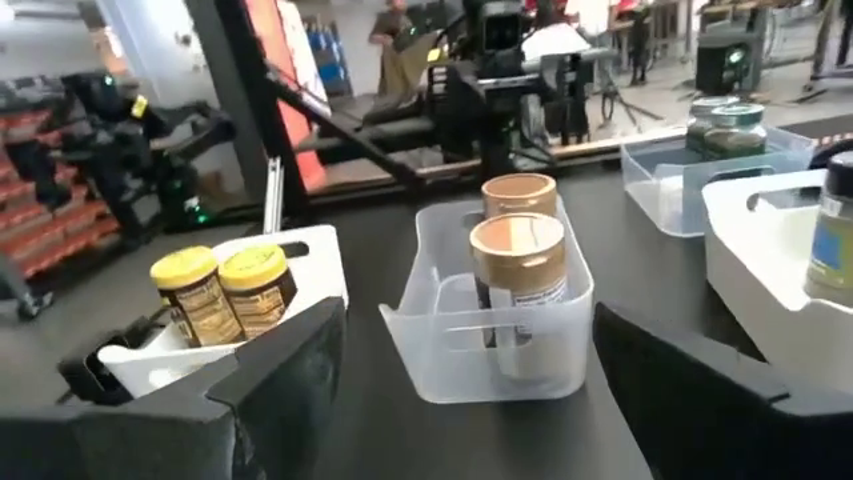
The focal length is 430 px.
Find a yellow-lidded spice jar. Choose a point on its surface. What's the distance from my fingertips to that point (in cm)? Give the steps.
Where the fingertips would meet: pixel (473, 316), depth ≈ 10.9 cm
Yellow-lidded spice jar: pixel (184, 278), depth ≈ 30.8 cm
Forward = object depth - fingertip depth = 30.8 - 10.9 = 19.9 cm
Right of the fingertips ≈ -18.7 cm
Down from the fingertips ≈ 0.7 cm
Total distance = √(forward² + right² + down²) = √(19.9² + (-18.7)² + 0.7²) = 27.3 cm
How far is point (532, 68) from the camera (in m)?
0.507
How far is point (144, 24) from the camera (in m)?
2.541
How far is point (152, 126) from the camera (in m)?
0.721
